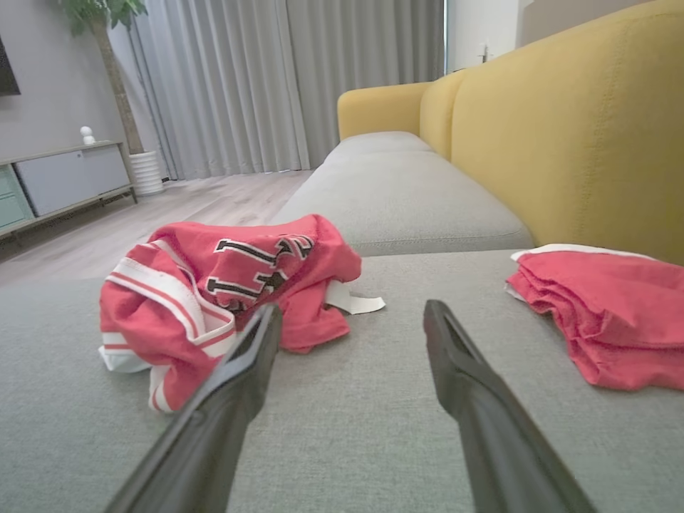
The range from the camera to point (x=475, y=456) is 6.6 centimetres.
The range from the camera to point (x=456, y=467) is 18.3 centimetres.
The range from the camera to point (x=135, y=395) is 25.3 centimetres.
The range from the camera to point (x=78, y=86) is 287.3 centimetres.
The range from the camera to point (x=345, y=68) is 342.6 centimetres.
